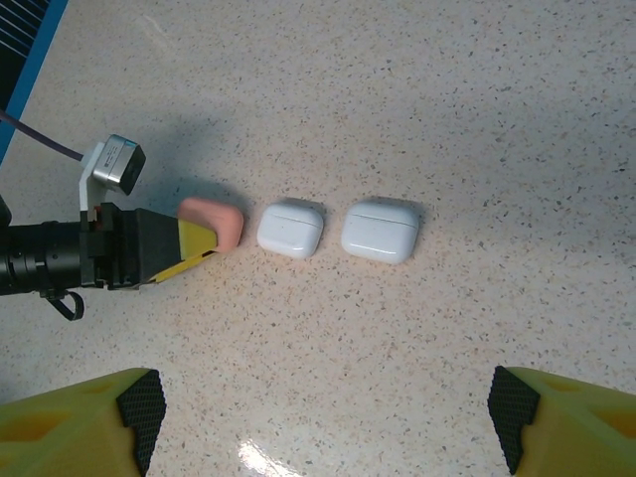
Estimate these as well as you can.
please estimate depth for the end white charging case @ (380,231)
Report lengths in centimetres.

Somewhere near 30 cm.

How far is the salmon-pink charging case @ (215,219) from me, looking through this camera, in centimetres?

35 cm, roughly.

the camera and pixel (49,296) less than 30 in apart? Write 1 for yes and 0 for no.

1

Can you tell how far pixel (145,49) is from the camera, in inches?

21 in, roughly.

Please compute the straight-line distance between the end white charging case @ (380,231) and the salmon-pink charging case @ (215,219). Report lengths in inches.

Estimated: 6 in.

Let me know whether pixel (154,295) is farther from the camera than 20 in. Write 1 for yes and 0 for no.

0

